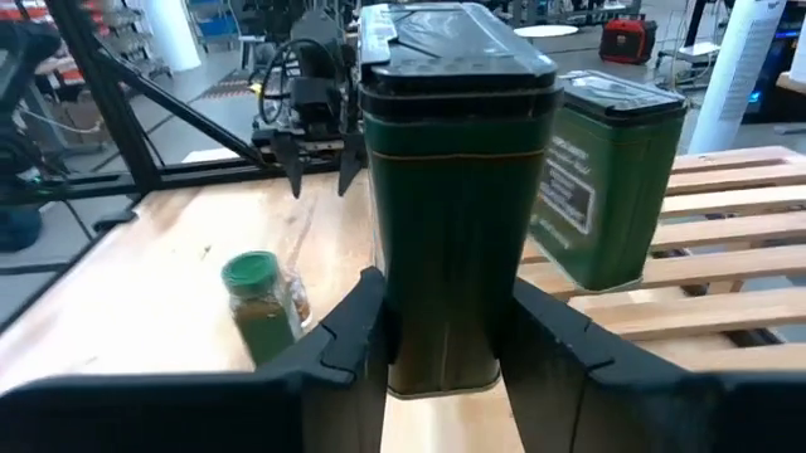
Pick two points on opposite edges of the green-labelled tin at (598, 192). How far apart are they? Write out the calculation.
Physical span ≈ 9.4 cm
Edge pixels: (577, 285), (626, 79)
Apparent span = sqrt((626 - 577)^2 + (285 - 79)^2) = 212 px
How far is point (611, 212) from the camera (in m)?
0.167
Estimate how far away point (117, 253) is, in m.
0.607
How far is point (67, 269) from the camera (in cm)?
57.8
